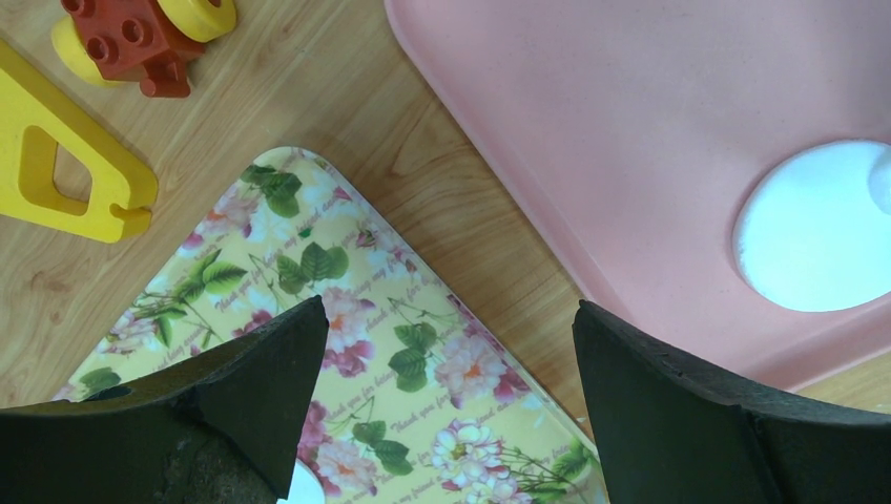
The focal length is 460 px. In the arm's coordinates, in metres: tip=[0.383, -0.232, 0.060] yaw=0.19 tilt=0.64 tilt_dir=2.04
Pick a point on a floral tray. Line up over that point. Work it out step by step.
Floral tray: pixel (437, 427)
Going straight down, the gripper lands at: (471, 268)
Offset right in the image ≈ -0.015 m
Offset up in the image ≈ -0.081 m
Image right, in the arm's axes = (cos(yaw), sin(yaw)) = (cos(0.19), sin(0.19)) = (0.982, 0.189)
Image up, in the arm's axes = (-sin(yaw), cos(yaw)) = (-0.189, 0.982)
Move = offset right × image right + offset up × image up = -0.015 × (0.982, 0.189) + (-0.081) × (-0.189, 0.982) = (0.001, -0.082) m
Goal = tip + move = (0.383, -0.232) + (0.001, -0.082) = (0.384, -0.314) m
Length of the move = √(0.001² + (-0.082)²) = 0.082 m
Lined up to begin with (within 0.02 m)? 0.082 ≥ 0.02, so no
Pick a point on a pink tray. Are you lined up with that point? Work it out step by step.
Pink tray: pixel (633, 105)
Going straight down, the gripper lands at: (471, 268)
Offset right in the image ≈ 0.057 m
Offset up in the image ≈ 0.067 m
Image right, in the arm's axes = (cos(yaw), sin(yaw)) = (cos(0.19), sin(0.19)) = (0.982, 0.189)
Image up, in the arm's axes = (-sin(yaw), cos(yaw)) = (-0.189, 0.982)
Move = offset right × image right + offset up × image up = 0.057 × (0.982, 0.189) + 0.067 × (-0.189, 0.982) = (0.043, 0.077) m
Goal = tip + move = (0.383, -0.232) + (0.043, 0.077) = (0.426, -0.155) m
Length of the move = √(0.043² + 0.077²) = 0.088 m
Lined up (within 0.02 m)? 0.088 ≥ 0.02, so no
